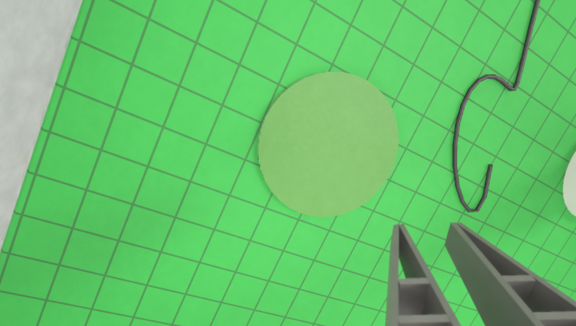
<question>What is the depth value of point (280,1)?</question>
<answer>Approximately 17.1 cm.</answer>
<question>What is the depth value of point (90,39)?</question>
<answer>Approximately 15.7 cm.</answer>
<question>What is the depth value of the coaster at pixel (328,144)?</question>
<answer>Approximately 19.4 cm.</answer>
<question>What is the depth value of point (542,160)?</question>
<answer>Approximately 24.1 cm.</answer>
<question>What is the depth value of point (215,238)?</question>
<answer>Approximately 19.8 cm.</answer>
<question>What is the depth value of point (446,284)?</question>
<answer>Approximately 25.3 cm.</answer>
